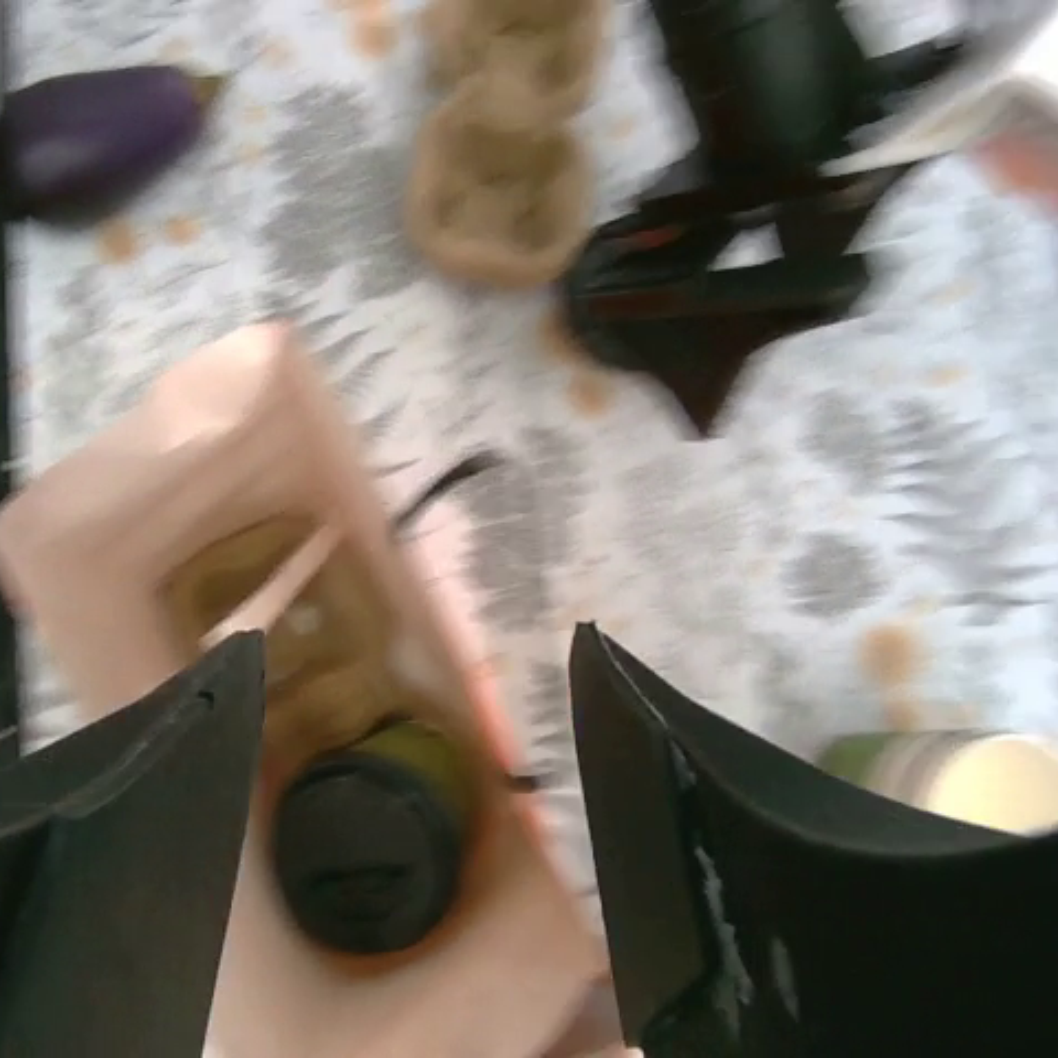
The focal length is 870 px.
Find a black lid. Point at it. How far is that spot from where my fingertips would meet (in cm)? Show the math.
Where the fingertips would meet: at (418, 650), depth ≈ 14.9 cm
Black lid: at (369, 838), depth ≈ 36.9 cm
Forward = object depth - fingertip depth = 36.9 - 14.9 = 22.0 cm
Right of the fingertips ≈ -2.3 cm
Down from the fingertips ≈ 10.9 cm
Total distance = √(forward² + right² + down²) = √(22.0² + (-2.3)² + 10.9²) = 24.7 cm
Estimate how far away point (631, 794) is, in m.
0.11
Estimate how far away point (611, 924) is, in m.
0.12
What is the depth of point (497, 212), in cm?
53.8
